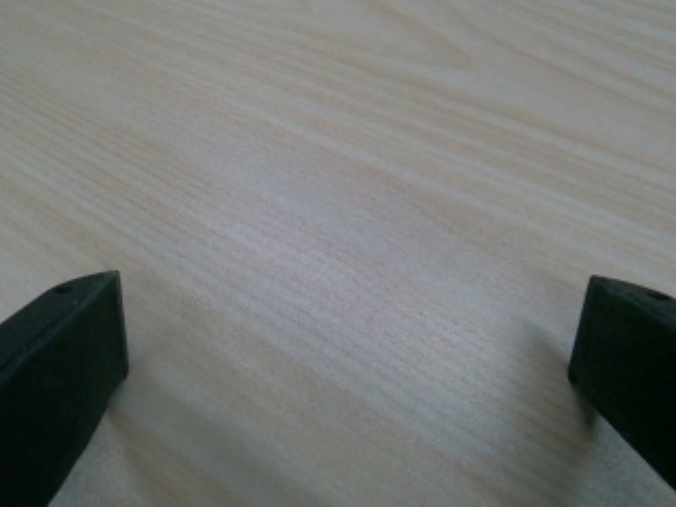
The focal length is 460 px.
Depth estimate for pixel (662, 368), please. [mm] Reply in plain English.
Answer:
Estimated at 69 millimetres.
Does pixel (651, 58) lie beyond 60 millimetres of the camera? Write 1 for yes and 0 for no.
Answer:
1
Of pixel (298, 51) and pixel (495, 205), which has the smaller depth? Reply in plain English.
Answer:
Pixel (495, 205), I think.
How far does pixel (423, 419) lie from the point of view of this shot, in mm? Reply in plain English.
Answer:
Depth: 97 millimetres.
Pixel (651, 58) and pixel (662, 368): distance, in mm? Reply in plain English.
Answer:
I'd say 123 millimetres.
